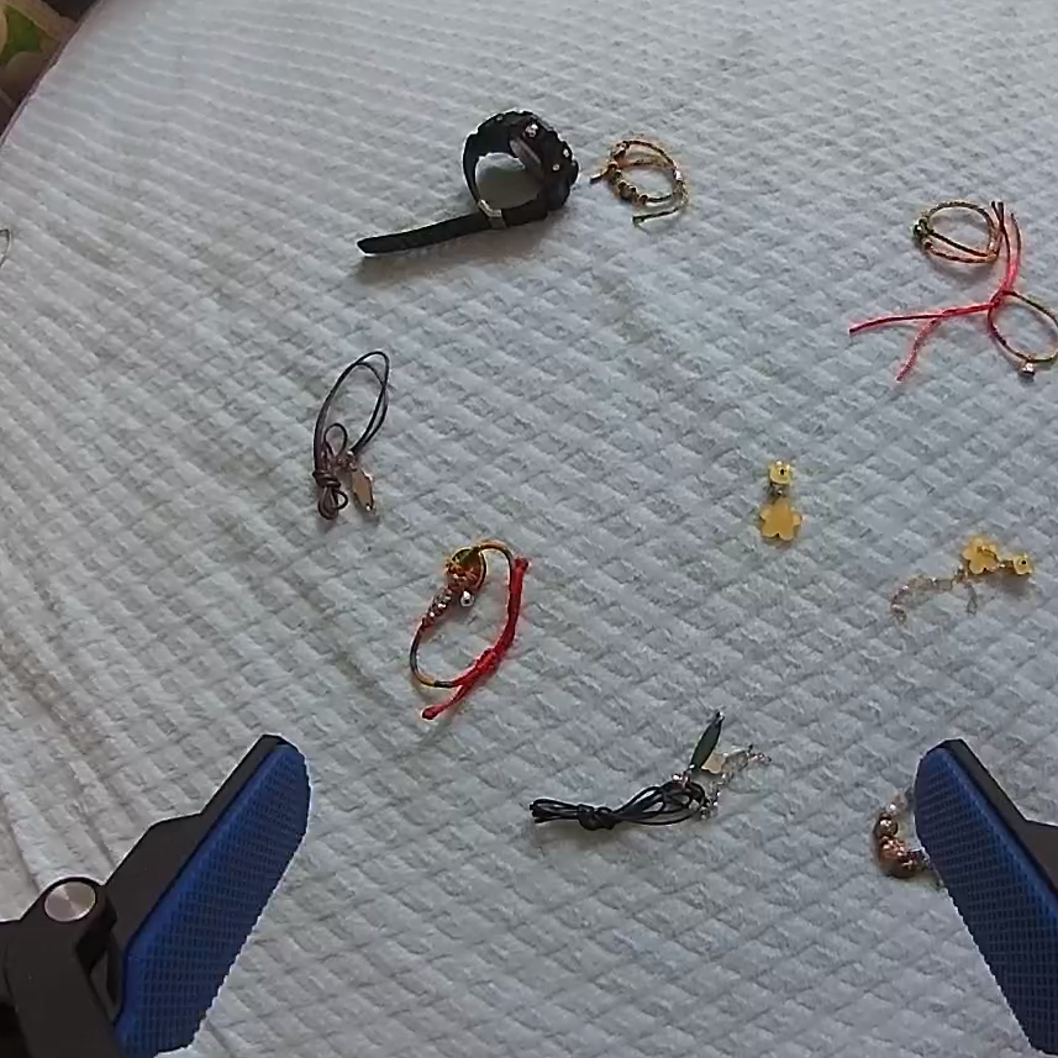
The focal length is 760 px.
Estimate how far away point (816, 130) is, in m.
0.434
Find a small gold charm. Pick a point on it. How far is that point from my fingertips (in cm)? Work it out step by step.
Where the fingertips would meet: pixel (612, 729), depth ~ 13.1 cm
Small gold charm: pixel (780, 516), depth ~ 36.0 cm
Forward = object depth - fingertip depth = 36.0 - 13.1 = 22.9 cm
Right of the fingertips ~ 8.1 cm
Down from the fingertips ~ -4.2 cm
Distance = sqrt(forward**2 + right**2 + down**2) = sqrt(22.9**2 + 8.1**2 + (-4.2)**2) = 24.7 cm
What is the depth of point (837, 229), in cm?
40.9
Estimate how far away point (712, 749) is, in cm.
33.2
